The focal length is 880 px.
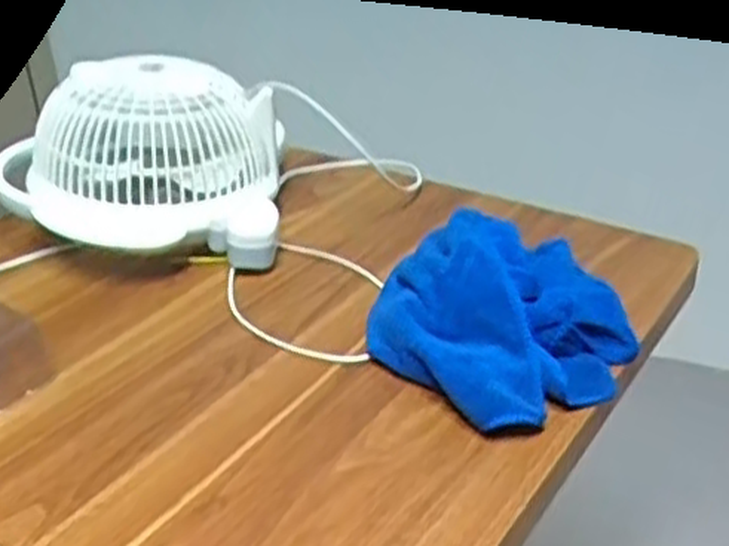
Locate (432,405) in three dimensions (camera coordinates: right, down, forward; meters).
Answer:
(0.047, 0.091, 0.607)

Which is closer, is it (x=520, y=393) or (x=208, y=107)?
(x=520, y=393)

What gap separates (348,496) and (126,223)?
36.8 cm

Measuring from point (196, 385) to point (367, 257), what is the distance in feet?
0.974

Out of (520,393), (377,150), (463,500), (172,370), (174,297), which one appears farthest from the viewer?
(377,150)

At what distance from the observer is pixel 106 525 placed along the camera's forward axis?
20.60 inches

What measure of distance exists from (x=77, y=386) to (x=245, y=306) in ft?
0.503

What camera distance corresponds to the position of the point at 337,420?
1.962 ft

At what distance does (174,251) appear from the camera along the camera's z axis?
0.806 metres

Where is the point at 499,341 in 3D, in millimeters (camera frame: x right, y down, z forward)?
(94, 48, 614)

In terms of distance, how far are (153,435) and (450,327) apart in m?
0.218

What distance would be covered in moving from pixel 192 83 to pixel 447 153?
1.021 ft

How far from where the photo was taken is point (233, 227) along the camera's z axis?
790 millimetres

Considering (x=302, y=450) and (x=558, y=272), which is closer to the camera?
(x=302, y=450)

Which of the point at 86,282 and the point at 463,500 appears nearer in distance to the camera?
the point at 463,500

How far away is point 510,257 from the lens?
661 mm

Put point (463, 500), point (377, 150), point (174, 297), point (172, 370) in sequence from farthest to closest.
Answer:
1. point (377, 150)
2. point (174, 297)
3. point (172, 370)
4. point (463, 500)

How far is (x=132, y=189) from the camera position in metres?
0.786

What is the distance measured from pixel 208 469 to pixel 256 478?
0.040 meters

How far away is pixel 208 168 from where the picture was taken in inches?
31.88

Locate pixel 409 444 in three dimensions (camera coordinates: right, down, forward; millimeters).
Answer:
(29, 112, 578)

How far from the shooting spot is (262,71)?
1.239 m

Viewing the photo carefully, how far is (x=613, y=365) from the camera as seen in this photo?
0.636 metres
